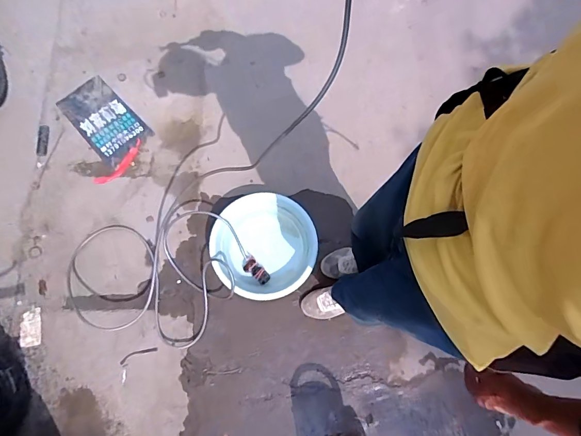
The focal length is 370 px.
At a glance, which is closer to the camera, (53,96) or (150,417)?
(150,417)

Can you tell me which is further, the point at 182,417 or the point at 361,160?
the point at 361,160

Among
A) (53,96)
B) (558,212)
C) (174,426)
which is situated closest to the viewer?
(558,212)

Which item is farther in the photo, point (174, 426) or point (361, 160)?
point (361, 160)

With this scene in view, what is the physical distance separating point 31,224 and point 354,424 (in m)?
1.316

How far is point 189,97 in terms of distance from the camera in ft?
4.752

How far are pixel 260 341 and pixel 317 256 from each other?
35.6 cm

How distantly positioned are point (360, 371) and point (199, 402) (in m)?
0.557

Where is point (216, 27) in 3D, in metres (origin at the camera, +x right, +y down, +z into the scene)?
(-0.301, -0.772, 1.513)

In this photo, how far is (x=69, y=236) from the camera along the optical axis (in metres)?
1.328

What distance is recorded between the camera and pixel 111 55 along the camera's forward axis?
1.447 metres

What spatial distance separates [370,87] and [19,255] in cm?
142.7

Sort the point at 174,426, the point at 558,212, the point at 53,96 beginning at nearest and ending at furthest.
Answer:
the point at 558,212 → the point at 174,426 → the point at 53,96

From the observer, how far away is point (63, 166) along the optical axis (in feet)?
4.485

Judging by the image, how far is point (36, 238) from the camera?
1.316 meters

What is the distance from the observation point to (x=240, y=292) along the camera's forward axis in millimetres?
1232

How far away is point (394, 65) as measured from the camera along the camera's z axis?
4.955 feet

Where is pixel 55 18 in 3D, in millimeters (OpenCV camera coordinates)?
(-905, -768, 1435)

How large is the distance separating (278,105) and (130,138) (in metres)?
0.577

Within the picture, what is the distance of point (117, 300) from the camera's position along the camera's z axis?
4.286ft

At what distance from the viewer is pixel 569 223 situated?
0.245 meters

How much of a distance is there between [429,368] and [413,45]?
4.117ft

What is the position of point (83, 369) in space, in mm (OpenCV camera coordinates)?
(-692, 504, 1245)
